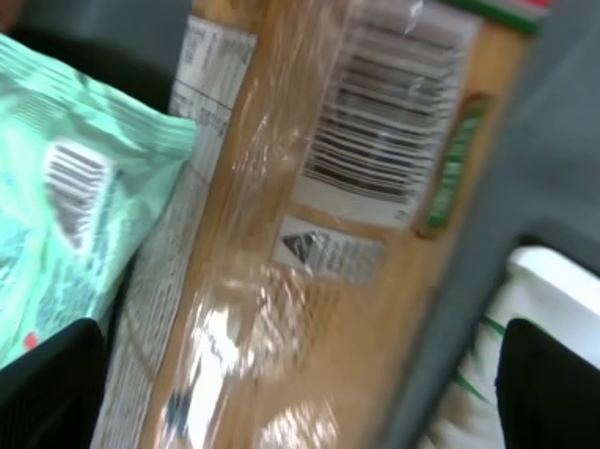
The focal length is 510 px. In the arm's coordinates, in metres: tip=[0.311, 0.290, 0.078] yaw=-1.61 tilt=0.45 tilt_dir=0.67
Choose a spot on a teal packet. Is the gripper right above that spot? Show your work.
Teal packet: at (60, 157)
Spot straight below the gripper: (311, 316)
Error right in the image ≈ -0.064 m
Error up in the image ≈ 0.033 m
Image right, in the arm's axes = (cos(yaw), sin(yaw)) = (cos(-1.61), sin(-1.61)) = (-0.039, -0.999)
Image up, in the arm's axes = (-sin(yaw), cos(yaw)) = (0.999, -0.039)
Move = error right × image right + error up × image up = -0.064 × (-0.039, -0.999) + 0.033 × (0.999, -0.039) = (0.035, 0.063) m
Goal = tip + move = (0.311, 0.290) + (0.035, 0.063) = (0.346, 0.353) m
Length of the move = √(0.035² + 0.063²) = 0.072 m
Lined up (within 0.02 m)? 0.072 ≥ 0.02, so no
